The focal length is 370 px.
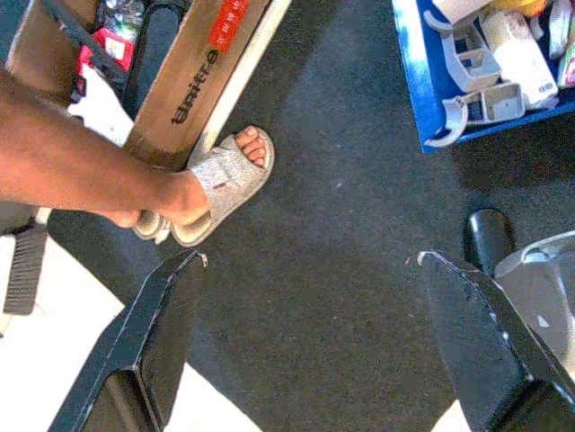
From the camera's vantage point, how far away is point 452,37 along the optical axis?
46.4 centimetres

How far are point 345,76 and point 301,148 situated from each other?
148 millimetres

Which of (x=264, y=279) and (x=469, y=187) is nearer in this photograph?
(x=469, y=187)

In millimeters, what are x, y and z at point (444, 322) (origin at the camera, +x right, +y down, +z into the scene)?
(40, 27, 95)

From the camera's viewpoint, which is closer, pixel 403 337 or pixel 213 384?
pixel 403 337

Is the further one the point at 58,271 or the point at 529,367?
the point at 58,271

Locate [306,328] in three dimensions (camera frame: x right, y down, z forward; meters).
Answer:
(0.031, 0.212, 0.694)

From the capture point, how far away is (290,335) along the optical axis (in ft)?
2.312

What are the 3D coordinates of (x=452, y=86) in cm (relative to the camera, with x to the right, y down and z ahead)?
(20.9, -16.7, 47.1)

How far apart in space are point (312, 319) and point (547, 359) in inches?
25.32

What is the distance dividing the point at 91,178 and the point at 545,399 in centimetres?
50.7

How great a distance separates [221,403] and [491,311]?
2.626 ft

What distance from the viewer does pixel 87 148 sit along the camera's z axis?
458 mm

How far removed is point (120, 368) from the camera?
65 mm

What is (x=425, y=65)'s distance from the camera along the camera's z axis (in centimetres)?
46.0

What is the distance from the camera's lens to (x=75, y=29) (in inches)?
26.15

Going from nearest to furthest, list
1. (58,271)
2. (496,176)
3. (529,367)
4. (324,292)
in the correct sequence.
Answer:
1. (529,367)
2. (496,176)
3. (324,292)
4. (58,271)

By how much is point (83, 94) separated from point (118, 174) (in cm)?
34.4

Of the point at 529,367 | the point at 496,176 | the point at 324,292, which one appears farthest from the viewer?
the point at 324,292

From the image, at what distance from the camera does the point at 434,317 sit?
10.1 cm

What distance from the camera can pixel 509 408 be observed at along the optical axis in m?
0.068

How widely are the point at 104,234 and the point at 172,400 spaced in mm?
865

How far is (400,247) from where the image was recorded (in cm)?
63.2
